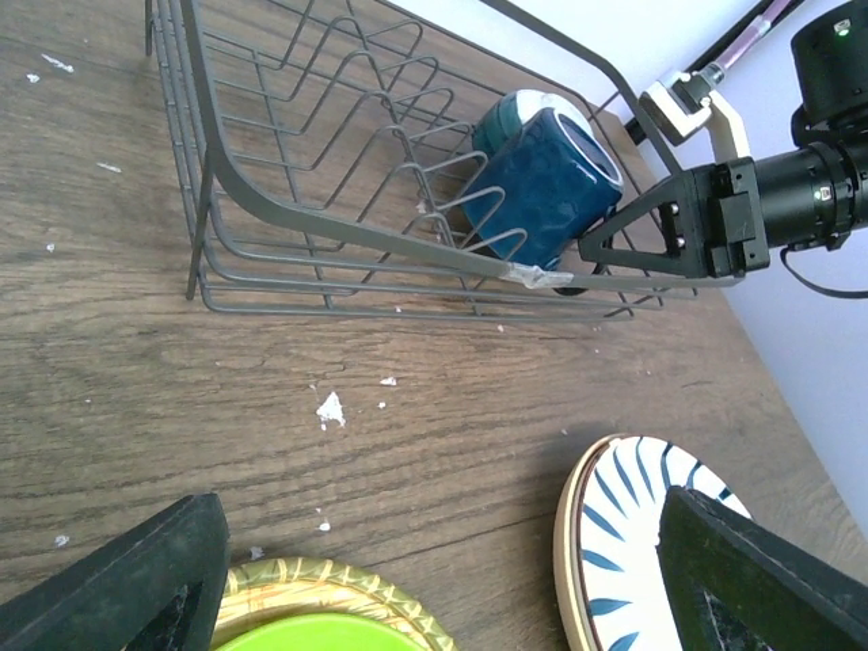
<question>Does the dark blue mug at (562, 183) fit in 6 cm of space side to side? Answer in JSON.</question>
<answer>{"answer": false}</answer>
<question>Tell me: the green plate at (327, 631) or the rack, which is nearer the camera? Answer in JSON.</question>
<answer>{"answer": "green plate"}</answer>
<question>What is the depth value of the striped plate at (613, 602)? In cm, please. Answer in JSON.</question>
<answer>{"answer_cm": 28.5}</answer>
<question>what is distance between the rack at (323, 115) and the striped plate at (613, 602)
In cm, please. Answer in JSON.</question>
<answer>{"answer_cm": 37.2}</answer>
